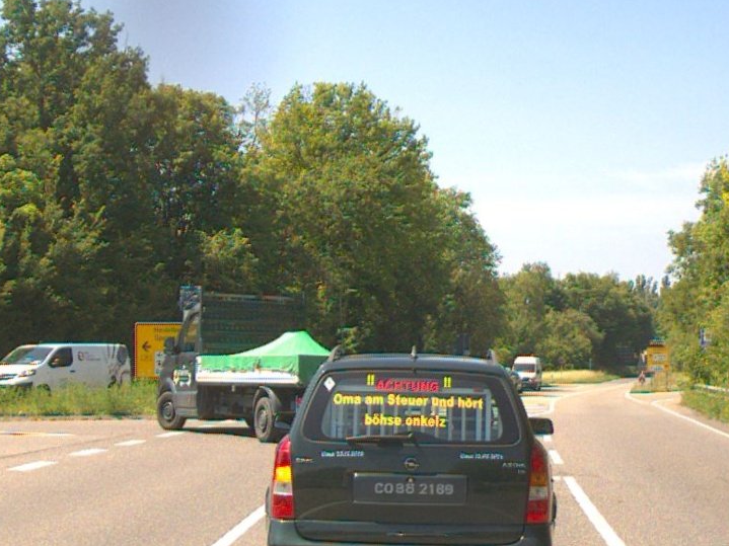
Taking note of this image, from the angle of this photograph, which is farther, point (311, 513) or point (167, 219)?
point (167, 219)

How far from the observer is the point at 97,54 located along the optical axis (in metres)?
68.7

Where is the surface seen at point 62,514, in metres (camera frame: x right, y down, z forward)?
(-2.63, 2.02, 14.43)

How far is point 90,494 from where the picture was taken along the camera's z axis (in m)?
16.4

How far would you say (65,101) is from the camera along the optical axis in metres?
71.5

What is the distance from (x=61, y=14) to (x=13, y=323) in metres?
14.1

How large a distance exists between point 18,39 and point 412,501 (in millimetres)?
62094

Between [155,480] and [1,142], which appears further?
[1,142]

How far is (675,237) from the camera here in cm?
7758

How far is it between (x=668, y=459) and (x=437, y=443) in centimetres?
1522

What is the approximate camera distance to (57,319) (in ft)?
196

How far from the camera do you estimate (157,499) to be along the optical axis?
1600cm

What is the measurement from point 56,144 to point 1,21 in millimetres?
7112

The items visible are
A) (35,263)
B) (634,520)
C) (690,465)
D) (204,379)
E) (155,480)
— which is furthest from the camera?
(35,263)

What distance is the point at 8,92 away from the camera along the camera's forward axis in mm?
66011

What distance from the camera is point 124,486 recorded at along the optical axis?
17.4 m

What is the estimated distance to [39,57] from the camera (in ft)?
221

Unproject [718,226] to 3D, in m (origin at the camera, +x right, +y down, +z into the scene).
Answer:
(15.82, -1.99, 72.52)

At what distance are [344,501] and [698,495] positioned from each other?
942 cm

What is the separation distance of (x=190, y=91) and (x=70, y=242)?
15771 mm

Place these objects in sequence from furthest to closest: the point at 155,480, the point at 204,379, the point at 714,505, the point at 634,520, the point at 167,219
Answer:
the point at 167,219, the point at 204,379, the point at 155,480, the point at 714,505, the point at 634,520

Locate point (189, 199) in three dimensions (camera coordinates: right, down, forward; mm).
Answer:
(-8290, -3332, 78387)

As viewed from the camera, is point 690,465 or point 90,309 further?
point 90,309
